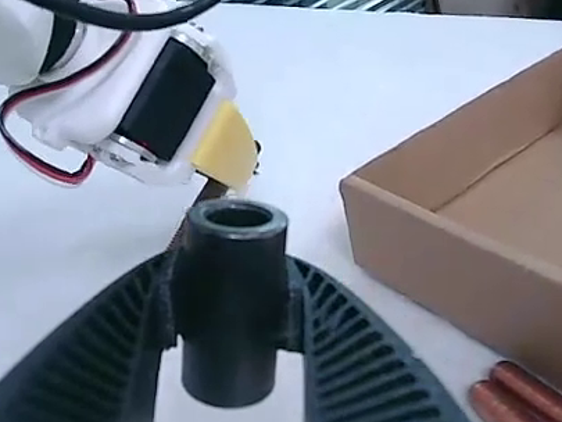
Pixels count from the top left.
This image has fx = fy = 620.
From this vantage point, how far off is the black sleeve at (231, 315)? About 4.6 inches
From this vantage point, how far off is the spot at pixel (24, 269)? About 12.2 inches
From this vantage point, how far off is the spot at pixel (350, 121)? About 15.2 inches
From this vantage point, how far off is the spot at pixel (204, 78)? About 8.2 inches
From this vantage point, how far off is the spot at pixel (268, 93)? About 17.9 inches
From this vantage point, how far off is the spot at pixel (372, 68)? About 18.0 inches
